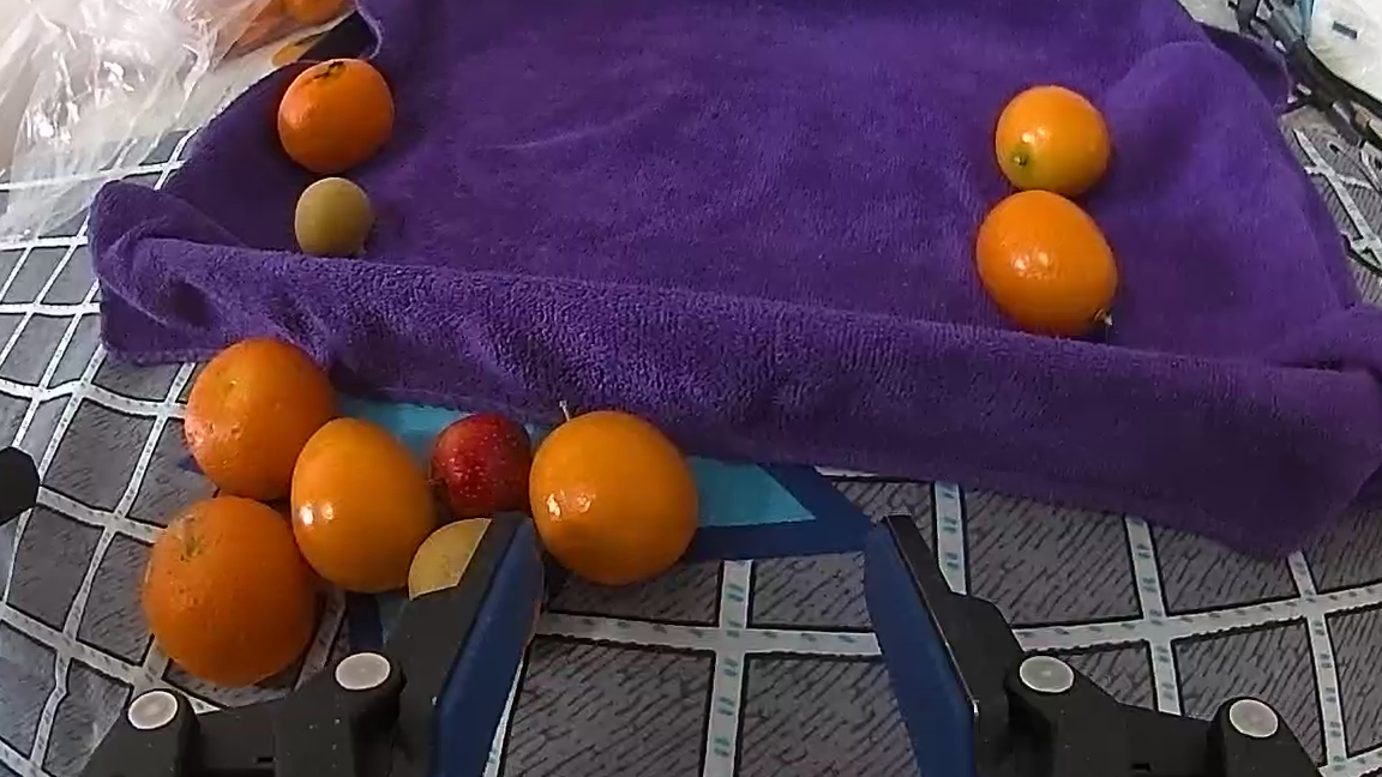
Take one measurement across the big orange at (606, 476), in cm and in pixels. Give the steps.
True size ≈ 3.2 cm
Edges: (587, 413), (638, 579)
Size in the image = √((638 − 587)² + (579 − 413)²) = 174 px
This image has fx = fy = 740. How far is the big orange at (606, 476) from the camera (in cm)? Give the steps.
Distance from the camera = focal length × true size / size in the image = 740 × 3.2 / 174 = 13.6 cm
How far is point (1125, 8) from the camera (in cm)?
23.1
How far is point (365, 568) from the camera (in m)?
0.125
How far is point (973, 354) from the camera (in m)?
0.124
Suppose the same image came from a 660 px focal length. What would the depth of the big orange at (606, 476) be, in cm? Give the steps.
Distance from the camera = focal length × true size / size in the image = 660 × 3.2 / 174 = 12.1 cm
